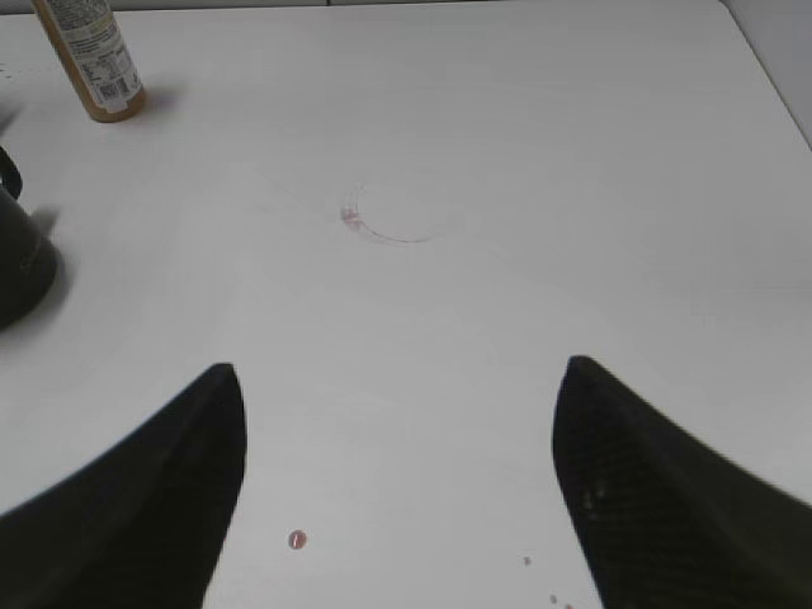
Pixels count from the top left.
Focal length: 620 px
Give the lateral move that would center the gripper on the mug @ column 19, row 260. Use cm. Positive means left.
Answer:
22.6
fingertips to the mug @ column 19, row 260, forward component along the approach axis only (cm)?
Answer:
25.6
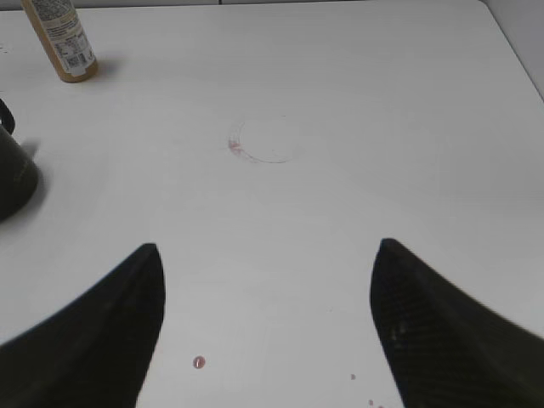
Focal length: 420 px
Give the lateral move that would center the gripper on the small red droplet @ column 200, row 363. Use cm. Use signs: + is left.
Answer:
5.0
fingertips to the small red droplet @ column 200, row 363, forward component along the approach axis only (cm)?
Answer:
13.1
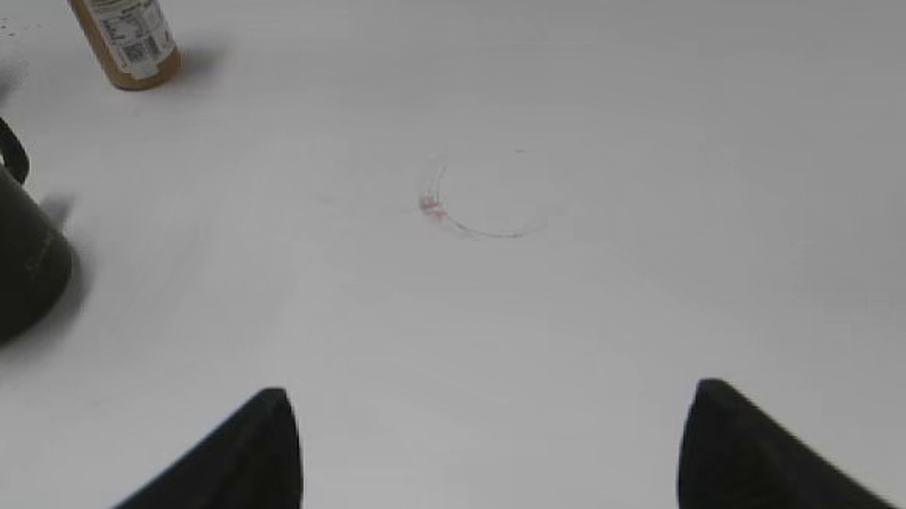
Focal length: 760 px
Give the lateral move that would center the gripper on the mug @ column 24, row 262. Use cm. Use signs: + is left.
Answer:
22.6
fingertips to the mug @ column 24, row 262, forward component along the approach axis only (cm)?
Answer:
25.7
